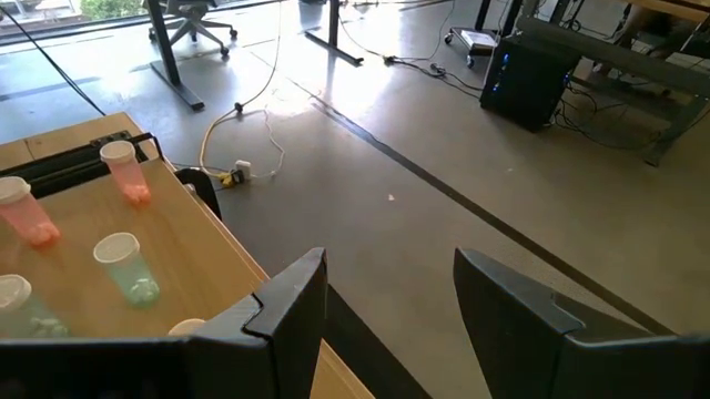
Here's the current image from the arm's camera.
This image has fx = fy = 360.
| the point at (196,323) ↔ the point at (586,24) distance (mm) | 3741 |
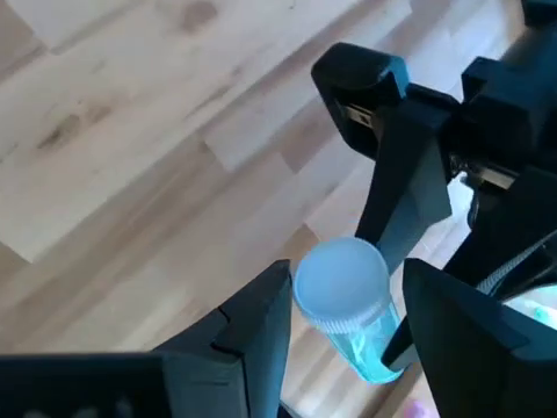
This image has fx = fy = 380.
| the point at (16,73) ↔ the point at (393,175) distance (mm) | 237 |
